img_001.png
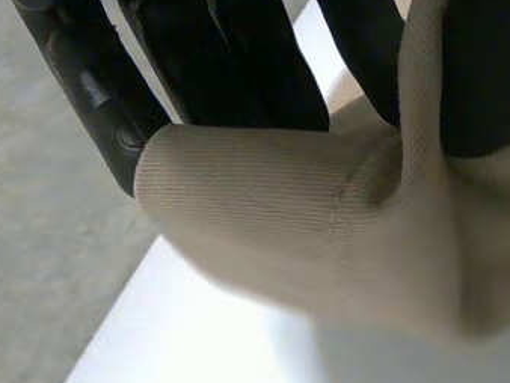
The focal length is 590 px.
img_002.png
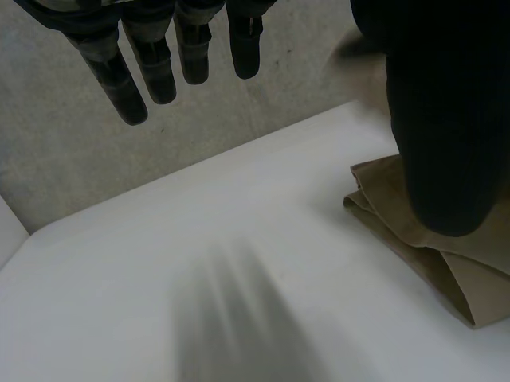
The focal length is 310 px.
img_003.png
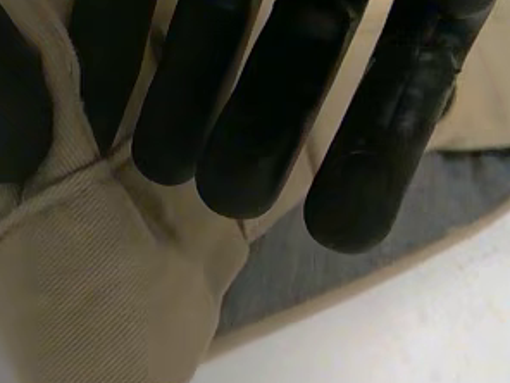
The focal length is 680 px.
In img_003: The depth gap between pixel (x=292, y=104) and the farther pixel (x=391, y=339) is 7.5 centimetres.
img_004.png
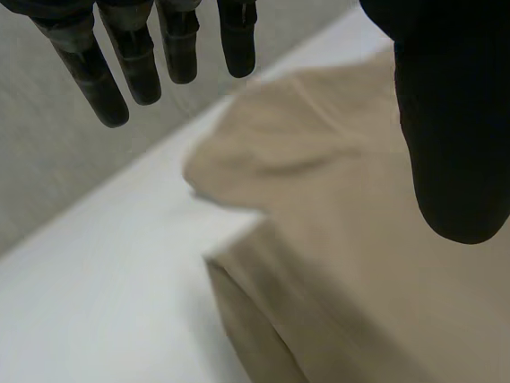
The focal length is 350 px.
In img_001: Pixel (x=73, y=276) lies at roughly 49.0 centimetres from the camera.
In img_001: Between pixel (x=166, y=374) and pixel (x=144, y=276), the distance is 15.4 centimetres.
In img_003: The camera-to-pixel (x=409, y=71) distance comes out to 11.8 centimetres.
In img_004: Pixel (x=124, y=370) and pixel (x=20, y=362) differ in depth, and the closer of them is pixel (x=124, y=370).
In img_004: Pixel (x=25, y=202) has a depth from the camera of 68.4 centimetres.
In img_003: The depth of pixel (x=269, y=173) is 12.4 centimetres.
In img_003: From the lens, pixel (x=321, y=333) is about 18.6 centimetres away.
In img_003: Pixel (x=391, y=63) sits 12.0 centimetres from the camera.
